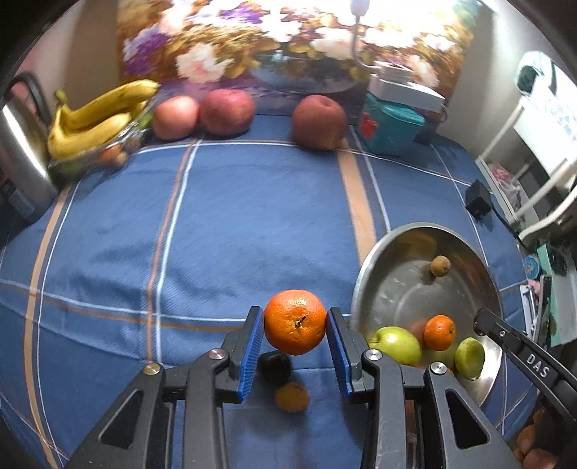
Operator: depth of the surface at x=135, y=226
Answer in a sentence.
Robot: That's 20 cm.
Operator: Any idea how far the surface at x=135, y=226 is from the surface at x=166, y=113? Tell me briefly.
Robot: Estimated: 16 cm.
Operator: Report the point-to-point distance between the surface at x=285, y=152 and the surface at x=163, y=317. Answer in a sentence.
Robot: It comes to 24 cm.
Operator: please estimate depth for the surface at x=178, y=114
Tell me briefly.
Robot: Around 23 cm.
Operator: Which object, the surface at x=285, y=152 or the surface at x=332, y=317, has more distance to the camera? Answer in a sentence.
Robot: The surface at x=285, y=152 is deeper.
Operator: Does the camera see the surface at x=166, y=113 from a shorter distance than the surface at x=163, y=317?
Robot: No.
